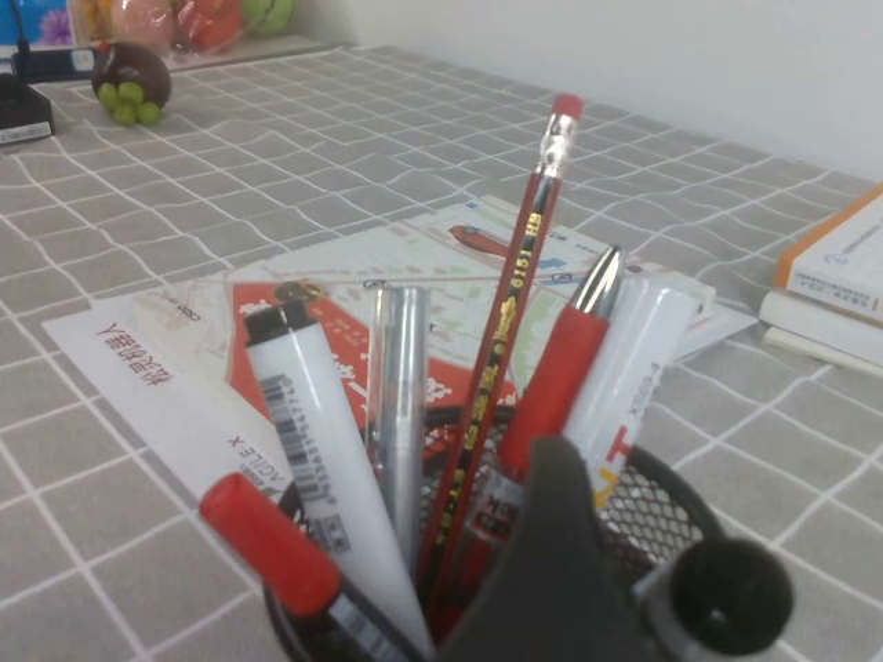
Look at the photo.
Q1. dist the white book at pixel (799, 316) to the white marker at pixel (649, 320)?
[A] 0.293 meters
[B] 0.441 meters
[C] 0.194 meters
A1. A

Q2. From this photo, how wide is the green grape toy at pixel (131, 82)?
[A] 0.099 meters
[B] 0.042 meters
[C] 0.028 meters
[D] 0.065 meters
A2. D

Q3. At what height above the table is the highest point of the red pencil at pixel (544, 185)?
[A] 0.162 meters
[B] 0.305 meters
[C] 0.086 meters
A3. A

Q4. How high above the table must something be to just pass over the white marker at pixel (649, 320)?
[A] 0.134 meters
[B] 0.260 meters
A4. A

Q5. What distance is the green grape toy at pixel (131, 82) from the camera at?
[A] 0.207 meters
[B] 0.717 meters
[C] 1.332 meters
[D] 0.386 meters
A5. B

